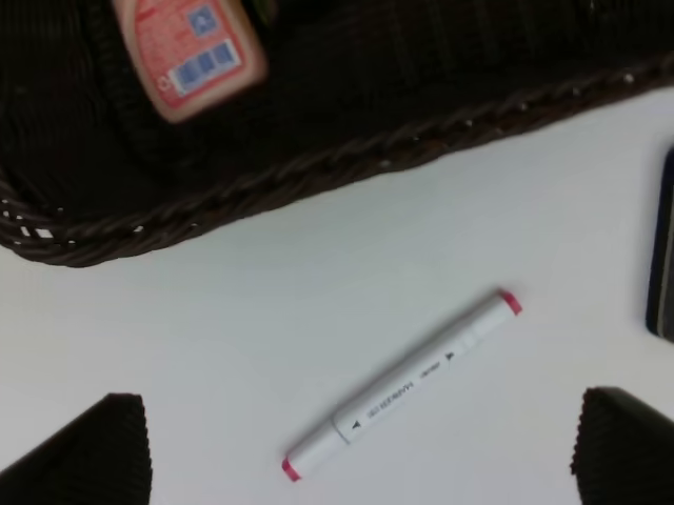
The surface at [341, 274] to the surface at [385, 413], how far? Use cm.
7.5 centimeters

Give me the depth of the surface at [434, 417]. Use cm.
32.8 centimeters

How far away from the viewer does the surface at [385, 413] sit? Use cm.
32.4 centimeters

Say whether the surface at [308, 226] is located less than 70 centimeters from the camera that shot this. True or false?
true

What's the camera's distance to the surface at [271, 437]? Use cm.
32.3 centimeters

